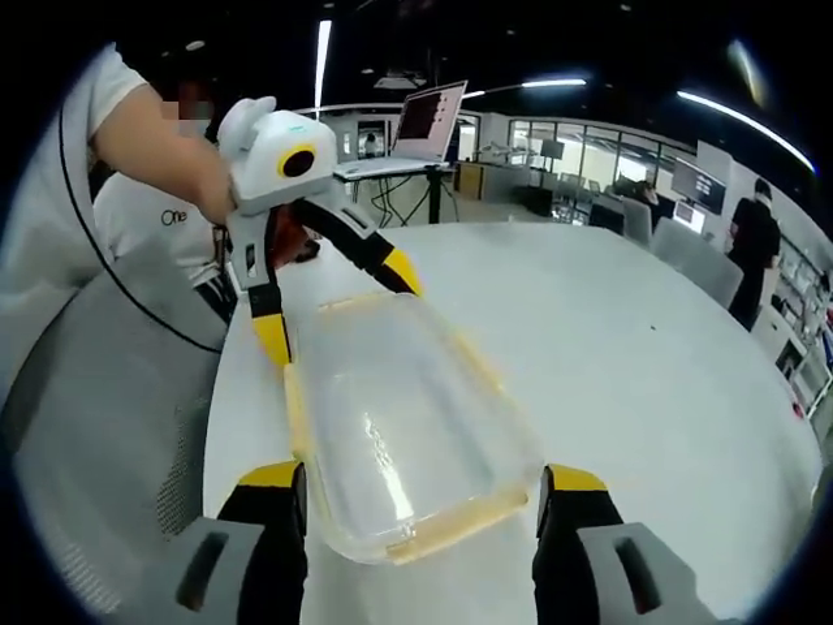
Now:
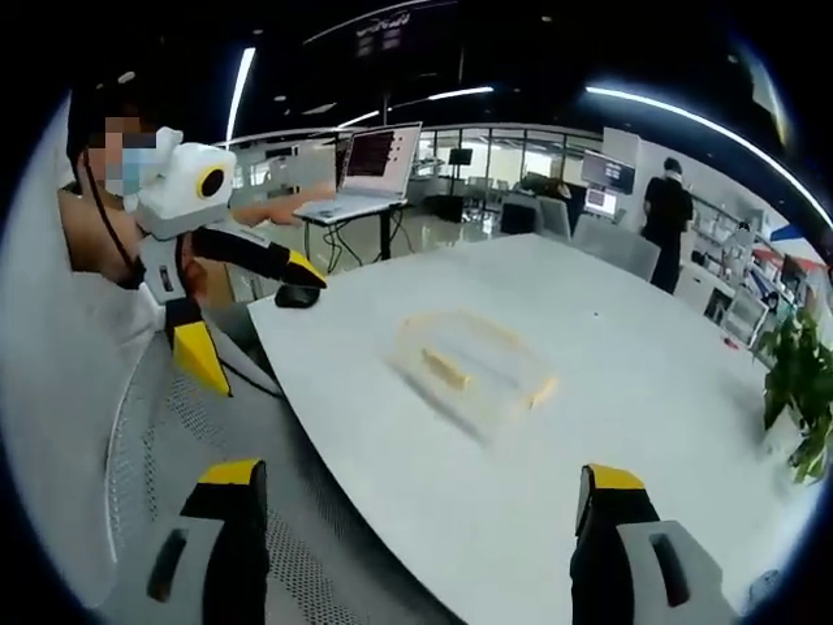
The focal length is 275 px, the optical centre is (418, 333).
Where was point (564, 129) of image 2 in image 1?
[658, 137]
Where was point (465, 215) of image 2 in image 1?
[554, 211]
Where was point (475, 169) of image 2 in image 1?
[568, 166]
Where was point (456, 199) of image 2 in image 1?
[545, 193]
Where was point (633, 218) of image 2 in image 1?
[719, 242]
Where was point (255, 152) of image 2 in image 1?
[347, 122]
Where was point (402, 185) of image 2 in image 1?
[445, 149]
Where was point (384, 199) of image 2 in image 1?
[424, 161]
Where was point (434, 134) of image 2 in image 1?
[528, 125]
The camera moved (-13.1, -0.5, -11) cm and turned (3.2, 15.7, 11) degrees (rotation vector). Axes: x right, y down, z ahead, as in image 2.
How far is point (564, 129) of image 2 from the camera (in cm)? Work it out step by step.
Same point in image 1: (658, 137)
Lens distortion: too large to triangulate
Depth by eye: about 354.8 cm
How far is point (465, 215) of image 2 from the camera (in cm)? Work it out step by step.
Same point in image 1: (554, 211)
Lens distortion: too large to triangulate
Depth by eye: about 484.8 cm
